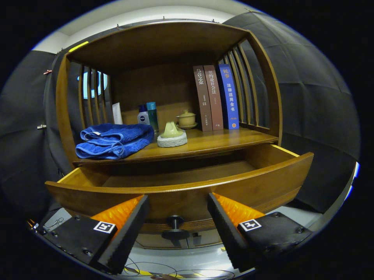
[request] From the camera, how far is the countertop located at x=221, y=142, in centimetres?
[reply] 28.3 cm
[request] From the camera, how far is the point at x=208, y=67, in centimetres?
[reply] 37.1 cm
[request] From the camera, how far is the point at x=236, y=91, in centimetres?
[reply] 42.3 cm
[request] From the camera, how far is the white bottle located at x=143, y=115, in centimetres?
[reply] 49.5 cm
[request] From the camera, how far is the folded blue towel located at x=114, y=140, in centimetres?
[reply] 25.6 cm
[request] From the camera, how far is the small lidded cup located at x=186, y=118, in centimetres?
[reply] 47.4 cm
